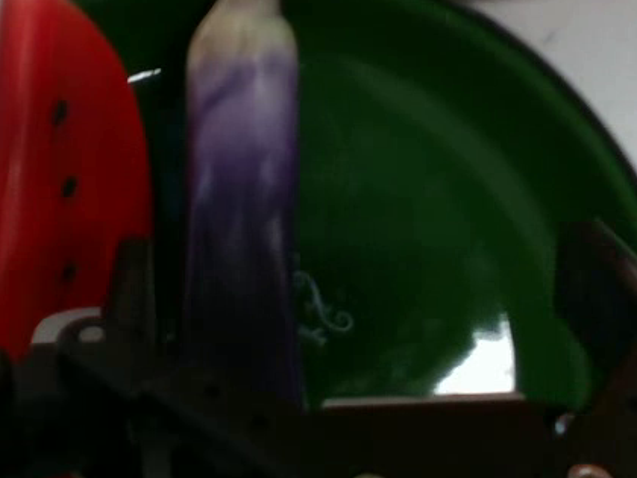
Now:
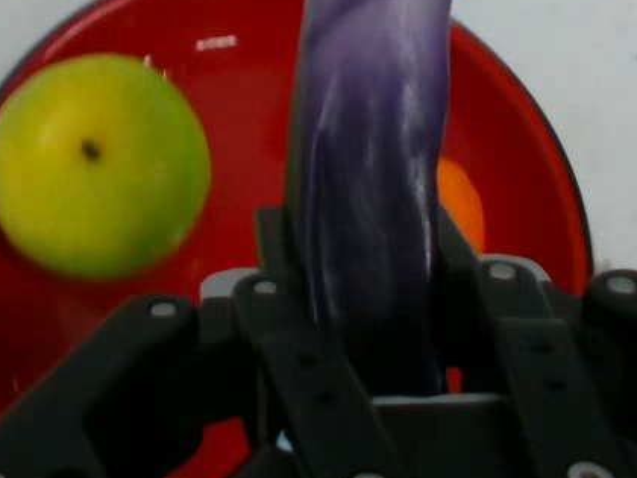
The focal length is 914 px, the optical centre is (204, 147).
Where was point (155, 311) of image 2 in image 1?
on the gripper
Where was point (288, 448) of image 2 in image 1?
on the gripper
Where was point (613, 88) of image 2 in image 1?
out of view
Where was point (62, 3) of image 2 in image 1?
out of view
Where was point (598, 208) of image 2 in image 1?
out of view
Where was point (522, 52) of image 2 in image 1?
out of view
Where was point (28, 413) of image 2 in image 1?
on the gripper
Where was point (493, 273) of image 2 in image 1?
on the gripper
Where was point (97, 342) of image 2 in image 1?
on the gripper
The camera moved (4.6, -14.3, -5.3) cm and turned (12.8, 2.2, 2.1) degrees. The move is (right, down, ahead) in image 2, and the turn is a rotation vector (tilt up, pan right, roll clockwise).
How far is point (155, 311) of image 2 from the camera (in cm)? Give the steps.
Match in image 1: it moves with the camera, so can't triangulate
Depth by eye ~ 14.3 cm
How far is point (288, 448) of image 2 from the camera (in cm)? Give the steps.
Match in image 1: it moves with the camera, so can't triangulate
Depth by eye ~ 11.0 cm
